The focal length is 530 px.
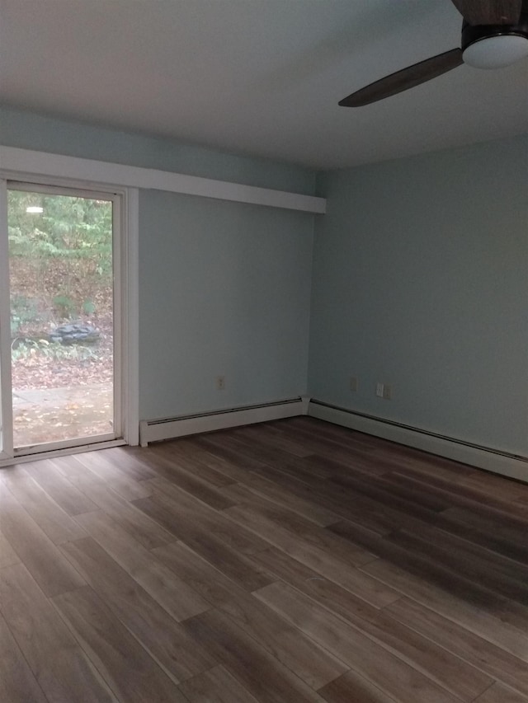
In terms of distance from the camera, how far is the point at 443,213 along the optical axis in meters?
3.96

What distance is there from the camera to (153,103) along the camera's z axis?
3.03 m

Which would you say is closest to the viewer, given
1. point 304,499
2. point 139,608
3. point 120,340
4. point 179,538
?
point 139,608

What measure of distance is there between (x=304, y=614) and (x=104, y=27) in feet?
8.13

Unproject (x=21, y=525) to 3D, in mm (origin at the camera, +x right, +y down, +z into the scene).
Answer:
(-1256, 903, 2742)

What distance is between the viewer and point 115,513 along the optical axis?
291cm

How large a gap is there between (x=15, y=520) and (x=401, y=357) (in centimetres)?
302

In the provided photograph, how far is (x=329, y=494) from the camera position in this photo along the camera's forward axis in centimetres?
326

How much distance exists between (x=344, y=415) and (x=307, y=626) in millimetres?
2837

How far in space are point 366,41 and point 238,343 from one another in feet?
9.23

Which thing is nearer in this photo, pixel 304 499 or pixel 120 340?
pixel 304 499

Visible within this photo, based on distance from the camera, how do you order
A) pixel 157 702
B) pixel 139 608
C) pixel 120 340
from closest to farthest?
pixel 157 702
pixel 139 608
pixel 120 340

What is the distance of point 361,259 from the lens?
15.1 ft

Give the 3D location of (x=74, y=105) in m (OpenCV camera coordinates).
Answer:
(-1.12, -1.46, 3.14)

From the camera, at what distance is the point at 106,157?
3.69 meters

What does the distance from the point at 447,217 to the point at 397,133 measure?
801mm

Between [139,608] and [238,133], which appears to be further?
[238,133]

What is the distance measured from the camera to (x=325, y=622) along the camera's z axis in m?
2.06

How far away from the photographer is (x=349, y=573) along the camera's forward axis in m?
2.41

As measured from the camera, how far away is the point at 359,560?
2.52m

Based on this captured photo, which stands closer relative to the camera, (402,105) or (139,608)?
(139,608)

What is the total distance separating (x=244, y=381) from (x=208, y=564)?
242cm

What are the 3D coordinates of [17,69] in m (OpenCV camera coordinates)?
(-1.21, -1.39, 2.60)
